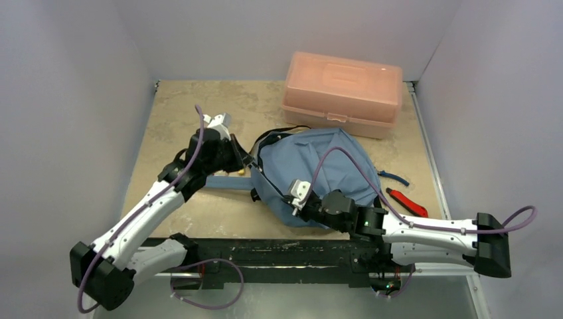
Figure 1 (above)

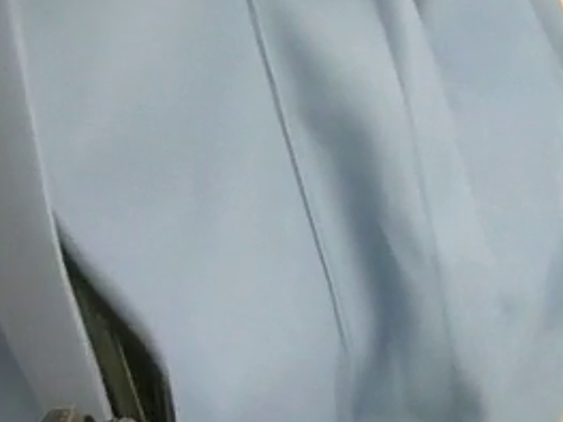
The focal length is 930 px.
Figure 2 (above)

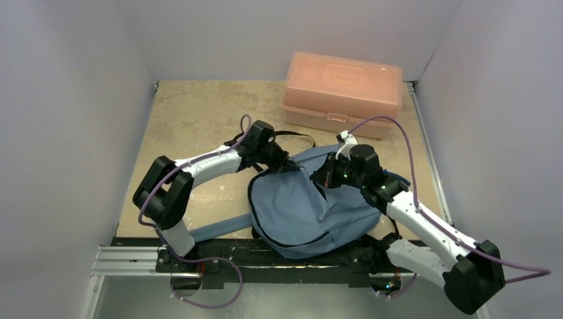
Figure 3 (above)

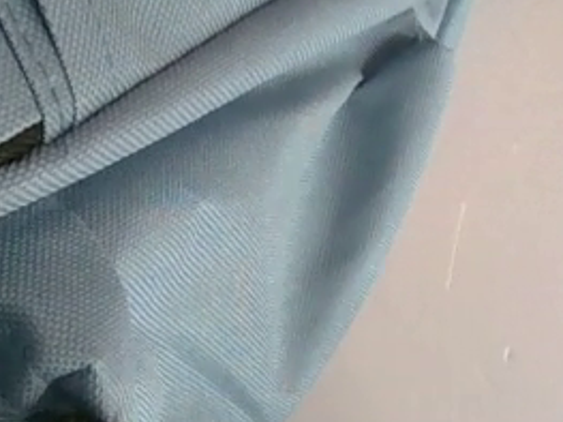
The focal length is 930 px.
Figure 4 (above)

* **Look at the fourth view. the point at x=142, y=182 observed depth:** 6 inches
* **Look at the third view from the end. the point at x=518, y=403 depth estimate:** 16 inches
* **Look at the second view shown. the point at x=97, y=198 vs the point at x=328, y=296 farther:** the point at x=328, y=296
